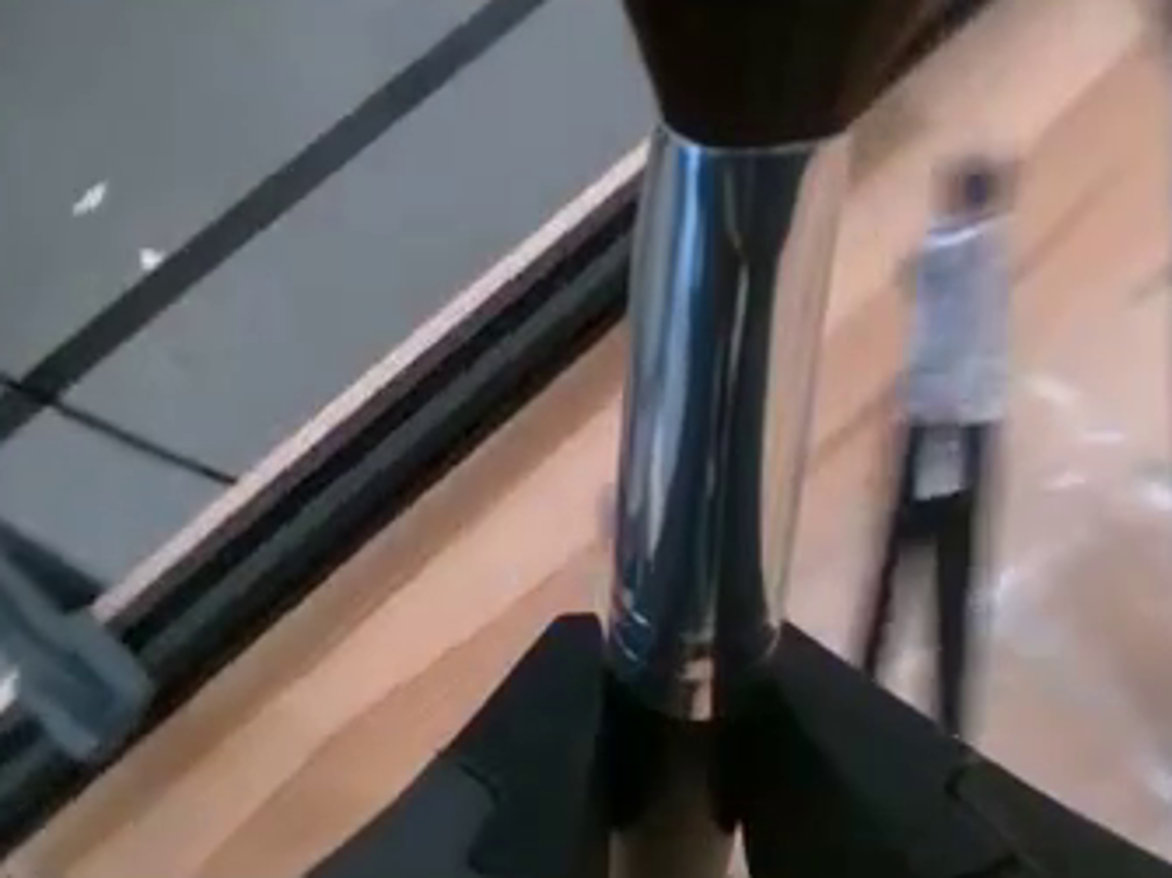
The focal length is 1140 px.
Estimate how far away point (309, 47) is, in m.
1.60
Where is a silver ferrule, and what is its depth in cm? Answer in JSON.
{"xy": [743, 204], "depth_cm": 6.9}
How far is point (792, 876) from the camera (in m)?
0.08
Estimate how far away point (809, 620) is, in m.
0.25
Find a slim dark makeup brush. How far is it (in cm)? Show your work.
Location: (960, 362)
Endpoints: (902, 439), (996, 451)
Size in pixels = √((996 - 902)² + (451 - 439)²) = 95 px
True size ≈ 1.4 cm
Distance = focal length · true size / size in pixels = 1140 · 1.4 / 95 = 16.8 cm
